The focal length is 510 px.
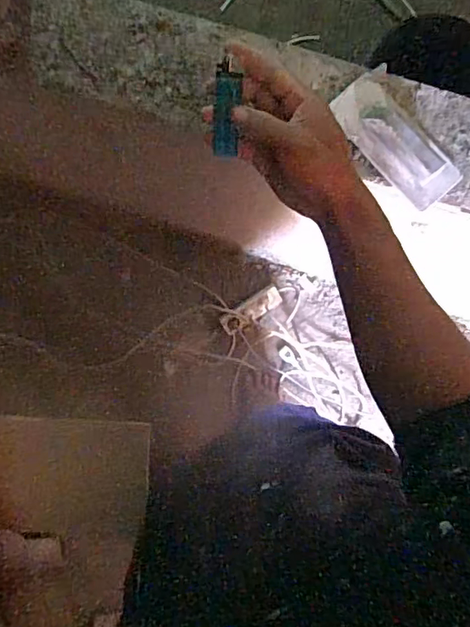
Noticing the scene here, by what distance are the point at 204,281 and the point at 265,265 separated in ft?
0.603

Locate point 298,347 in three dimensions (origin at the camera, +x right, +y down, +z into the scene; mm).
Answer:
(183, 97, 1464)

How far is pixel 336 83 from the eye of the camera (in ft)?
2.024

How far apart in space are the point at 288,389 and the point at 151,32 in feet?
3.494

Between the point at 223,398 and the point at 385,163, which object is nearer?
the point at 385,163

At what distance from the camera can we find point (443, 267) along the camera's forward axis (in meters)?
1.504

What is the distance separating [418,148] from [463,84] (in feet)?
2.625

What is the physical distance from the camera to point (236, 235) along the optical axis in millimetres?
1469

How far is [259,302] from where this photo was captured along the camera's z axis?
146.4cm

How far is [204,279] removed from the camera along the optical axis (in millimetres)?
1496

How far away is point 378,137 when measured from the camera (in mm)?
599

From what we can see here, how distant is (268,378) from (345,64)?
100.8cm

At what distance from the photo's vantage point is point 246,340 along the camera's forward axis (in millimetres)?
1483

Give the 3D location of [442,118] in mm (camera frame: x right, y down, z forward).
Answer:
(252, -236, 614)

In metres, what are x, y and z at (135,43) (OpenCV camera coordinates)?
(-0.122, -0.330, 0.630)

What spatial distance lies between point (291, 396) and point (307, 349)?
0.149m

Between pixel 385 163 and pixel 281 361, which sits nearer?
pixel 385 163

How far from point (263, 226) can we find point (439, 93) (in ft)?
2.811

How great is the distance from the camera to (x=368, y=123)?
60.3 centimetres

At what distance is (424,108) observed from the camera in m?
0.613

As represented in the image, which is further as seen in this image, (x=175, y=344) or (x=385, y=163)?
(x=175, y=344)
